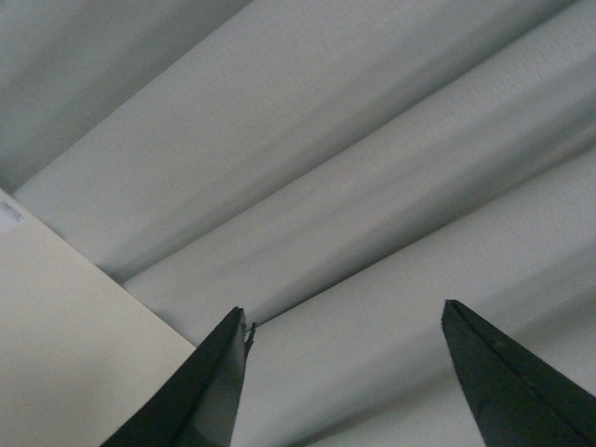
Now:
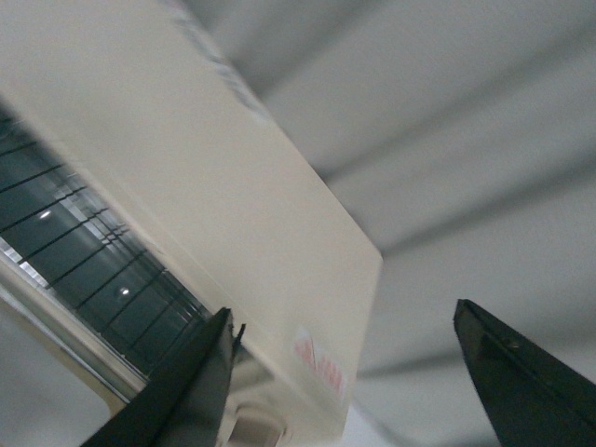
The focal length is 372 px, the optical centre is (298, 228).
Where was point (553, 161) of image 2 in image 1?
[345, 254]
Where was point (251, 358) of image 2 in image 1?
out of view
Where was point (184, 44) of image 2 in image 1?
out of view
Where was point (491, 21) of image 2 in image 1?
[262, 123]
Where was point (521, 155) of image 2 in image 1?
[315, 249]
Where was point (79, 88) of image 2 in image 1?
out of view
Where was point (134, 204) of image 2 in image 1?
out of view
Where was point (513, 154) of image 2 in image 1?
[308, 249]
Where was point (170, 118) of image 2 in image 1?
out of view
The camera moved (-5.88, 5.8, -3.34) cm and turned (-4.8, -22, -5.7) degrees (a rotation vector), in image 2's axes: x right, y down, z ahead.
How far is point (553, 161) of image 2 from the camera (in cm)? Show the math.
Same point in image 1: (345, 254)
Lens distortion: small
With the camera's turn undone = (345, 254) rotated by (4.8, 22, 5.7) degrees = (504, 237)
Shift in y = 237 − 161 = 76 px
Pixels from centre = 237 − 228 = 9 px
Depth = (focal length × move down − pixels from centre × move ahead) ÷ shift = (372 × 5.8 − 9 × (-3.34)) ÷ 76 = (2157.6 − (-30.06)) ÷ 76 = 2187.66 ÷ 76 = 28.8 cm
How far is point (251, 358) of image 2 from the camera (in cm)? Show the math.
Same point in image 1: out of view, so can't triangulate
Depth by eye ≈ 21.8 cm
